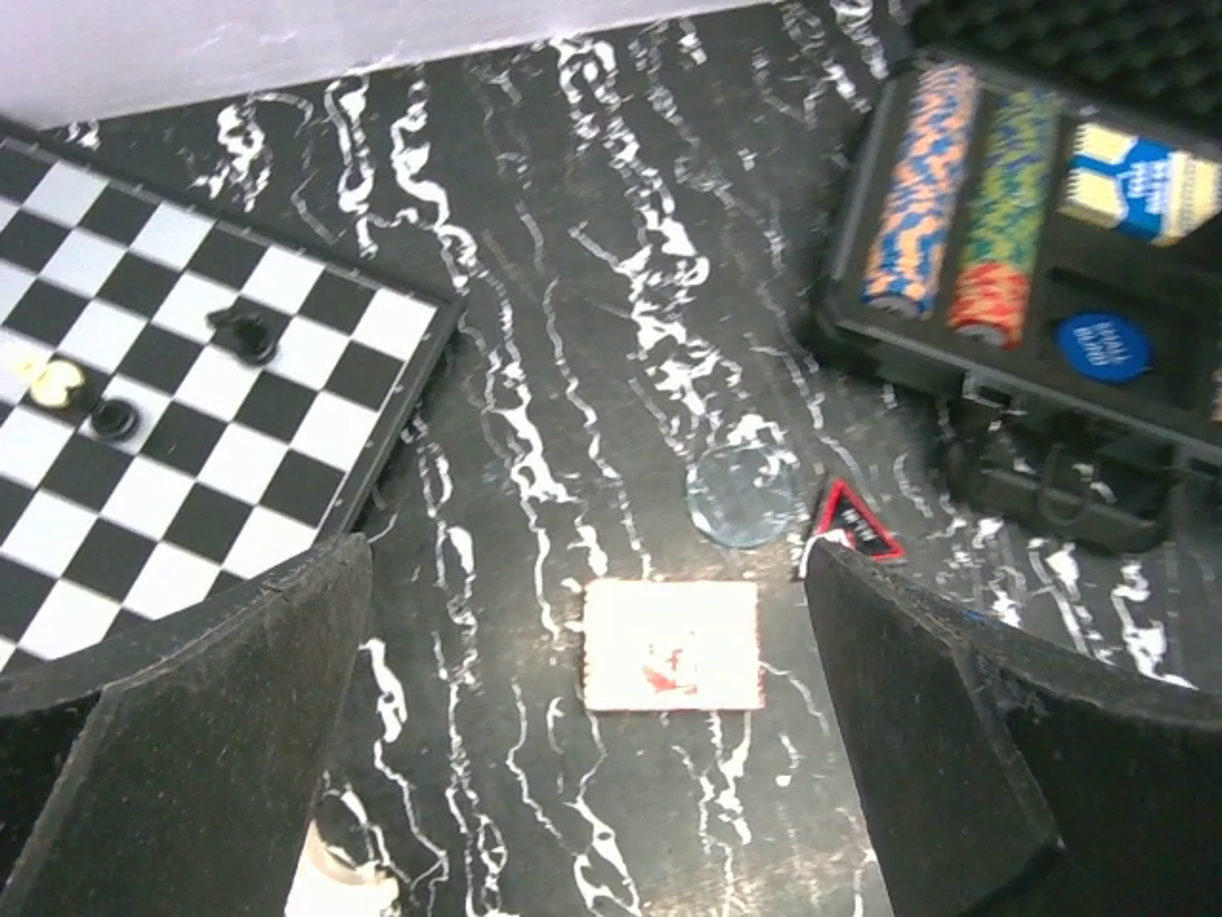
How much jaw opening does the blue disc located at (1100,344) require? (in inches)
2.0 inches.
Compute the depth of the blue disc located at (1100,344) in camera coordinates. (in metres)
0.436 metres.
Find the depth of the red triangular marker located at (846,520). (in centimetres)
42.8 centimetres.
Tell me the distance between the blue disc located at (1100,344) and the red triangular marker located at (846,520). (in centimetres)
18.5 centimetres.
